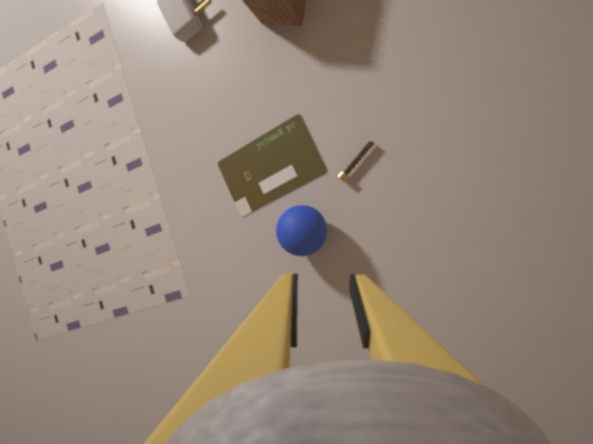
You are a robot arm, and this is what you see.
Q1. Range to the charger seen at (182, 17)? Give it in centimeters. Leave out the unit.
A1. 30.2

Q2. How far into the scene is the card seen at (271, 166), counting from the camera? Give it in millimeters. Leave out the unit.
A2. 301

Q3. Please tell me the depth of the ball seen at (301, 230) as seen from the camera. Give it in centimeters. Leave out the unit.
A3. 25.6

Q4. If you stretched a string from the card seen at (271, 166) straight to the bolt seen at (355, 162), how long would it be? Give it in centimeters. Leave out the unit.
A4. 7.1

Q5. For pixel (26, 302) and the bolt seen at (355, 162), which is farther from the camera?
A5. pixel (26, 302)

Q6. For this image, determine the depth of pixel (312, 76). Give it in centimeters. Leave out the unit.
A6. 28.7

